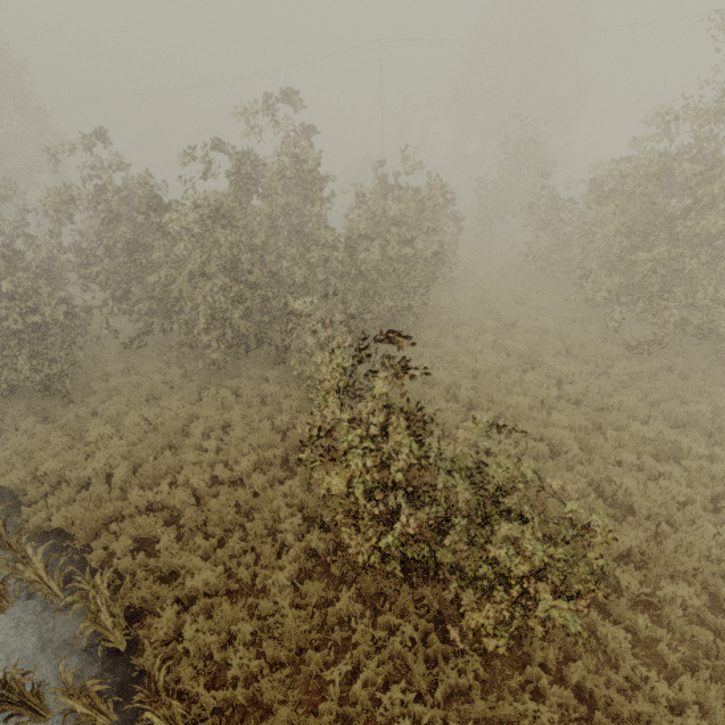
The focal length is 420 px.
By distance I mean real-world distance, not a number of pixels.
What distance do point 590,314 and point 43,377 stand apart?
17656 millimetres

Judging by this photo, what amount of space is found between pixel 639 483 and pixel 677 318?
15.8ft

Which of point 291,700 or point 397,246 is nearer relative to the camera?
point 291,700

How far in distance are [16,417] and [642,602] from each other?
15.9m

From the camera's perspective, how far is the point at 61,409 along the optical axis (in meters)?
12.0

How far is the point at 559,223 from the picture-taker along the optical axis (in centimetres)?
1744

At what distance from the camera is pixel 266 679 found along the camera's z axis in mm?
5723

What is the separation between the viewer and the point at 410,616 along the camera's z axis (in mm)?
6608

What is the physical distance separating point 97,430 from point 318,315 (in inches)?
260

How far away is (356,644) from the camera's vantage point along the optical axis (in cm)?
661

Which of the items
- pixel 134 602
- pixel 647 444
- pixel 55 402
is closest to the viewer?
pixel 134 602

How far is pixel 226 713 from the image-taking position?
19.0 ft

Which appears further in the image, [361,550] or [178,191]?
[178,191]

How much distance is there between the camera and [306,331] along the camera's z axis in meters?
10.9

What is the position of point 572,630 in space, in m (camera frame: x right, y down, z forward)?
(2.39, 3.07, 4.95)

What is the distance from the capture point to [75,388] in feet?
43.7

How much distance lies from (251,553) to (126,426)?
5.83 m

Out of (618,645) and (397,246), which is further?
(397,246)

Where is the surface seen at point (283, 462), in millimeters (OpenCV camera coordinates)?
(-1971, 2474, 10309)

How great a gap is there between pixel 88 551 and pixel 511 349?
40.4ft

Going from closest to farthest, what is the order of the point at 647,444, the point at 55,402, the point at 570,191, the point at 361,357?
the point at 361,357 → the point at 647,444 → the point at 55,402 → the point at 570,191

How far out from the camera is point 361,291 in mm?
14124
